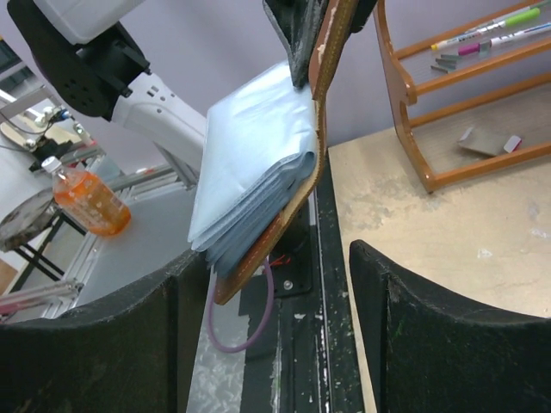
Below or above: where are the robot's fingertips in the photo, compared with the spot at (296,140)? below
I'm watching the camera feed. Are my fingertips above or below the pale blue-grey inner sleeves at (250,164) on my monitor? below
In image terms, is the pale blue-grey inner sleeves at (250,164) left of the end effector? yes
